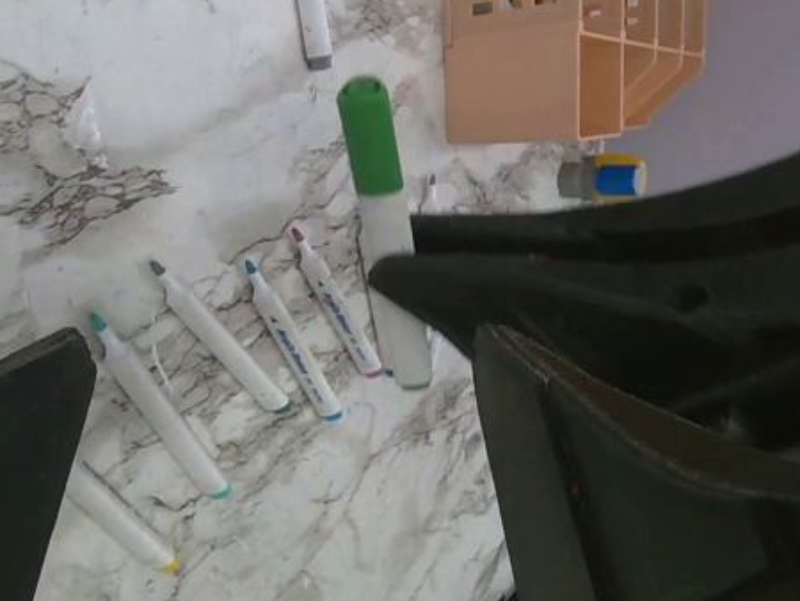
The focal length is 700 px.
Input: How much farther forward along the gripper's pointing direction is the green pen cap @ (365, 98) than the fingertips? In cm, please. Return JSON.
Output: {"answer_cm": 5.1}
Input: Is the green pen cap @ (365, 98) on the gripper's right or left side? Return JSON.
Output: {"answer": "right"}
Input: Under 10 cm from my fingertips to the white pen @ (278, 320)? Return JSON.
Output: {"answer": false}
